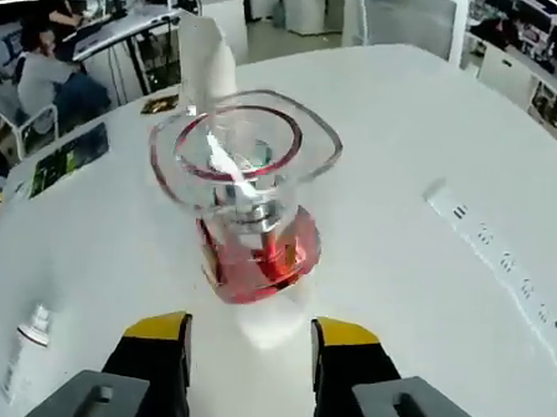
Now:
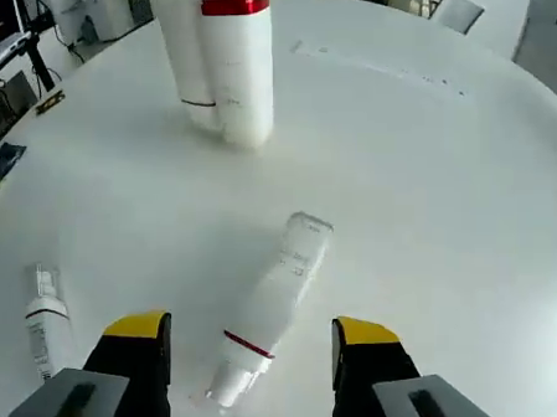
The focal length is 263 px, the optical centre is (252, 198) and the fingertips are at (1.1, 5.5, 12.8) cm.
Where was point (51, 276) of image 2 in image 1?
[48, 313]
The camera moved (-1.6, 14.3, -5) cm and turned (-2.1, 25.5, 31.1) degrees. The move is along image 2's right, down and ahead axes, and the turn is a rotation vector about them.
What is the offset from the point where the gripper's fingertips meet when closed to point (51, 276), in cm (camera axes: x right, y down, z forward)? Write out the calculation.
Same point in image 1: (48, 313)
Lens distortion: too large to triangulate
Depth ~ 14.4 cm
Right of the camera ~ -14.7 cm
Down from the camera ~ 5.7 cm
Offset = (right, down, depth) - fingertips = (-14.7, 5.7, 14.4) - (1.1, 5.5, 12.8) = (-15.8, 0.2, 1.6) cm
Would the fingertips close on that exact spot? no
